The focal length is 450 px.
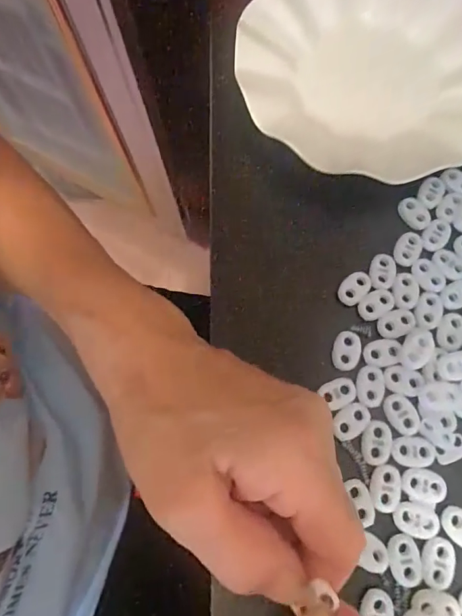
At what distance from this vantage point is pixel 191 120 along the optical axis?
2.183 feet

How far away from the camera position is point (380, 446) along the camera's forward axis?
0.240 metres

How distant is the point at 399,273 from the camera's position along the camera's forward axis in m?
0.266

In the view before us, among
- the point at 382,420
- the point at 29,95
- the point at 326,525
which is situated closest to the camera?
the point at 326,525

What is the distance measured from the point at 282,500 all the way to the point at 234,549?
0.024 m

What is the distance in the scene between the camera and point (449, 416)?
0.240 m

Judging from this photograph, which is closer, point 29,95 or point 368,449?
point 368,449

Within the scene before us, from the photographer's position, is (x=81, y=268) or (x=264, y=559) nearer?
(x=264, y=559)

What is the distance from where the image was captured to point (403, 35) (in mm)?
312

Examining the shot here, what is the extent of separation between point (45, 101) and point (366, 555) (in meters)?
0.792

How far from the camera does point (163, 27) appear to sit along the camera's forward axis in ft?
1.612

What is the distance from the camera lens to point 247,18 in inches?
11.72

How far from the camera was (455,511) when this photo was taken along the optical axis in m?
0.230

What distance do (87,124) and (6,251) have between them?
640mm

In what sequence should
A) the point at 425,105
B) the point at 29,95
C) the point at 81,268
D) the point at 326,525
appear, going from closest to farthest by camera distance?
the point at 326,525, the point at 81,268, the point at 425,105, the point at 29,95

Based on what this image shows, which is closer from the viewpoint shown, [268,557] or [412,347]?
[268,557]

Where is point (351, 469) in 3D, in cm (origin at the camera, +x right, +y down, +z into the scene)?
(6.4, 8.4, 24.0)

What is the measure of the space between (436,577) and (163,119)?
0.641 meters

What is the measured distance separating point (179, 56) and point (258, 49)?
279mm

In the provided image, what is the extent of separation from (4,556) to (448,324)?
26.6 cm

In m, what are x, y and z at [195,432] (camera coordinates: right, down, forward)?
(-0.012, 0.042, 0.158)

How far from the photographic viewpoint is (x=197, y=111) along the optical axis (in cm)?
64.6

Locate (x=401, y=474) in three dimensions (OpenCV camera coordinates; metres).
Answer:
(0.089, 0.086, 0.236)
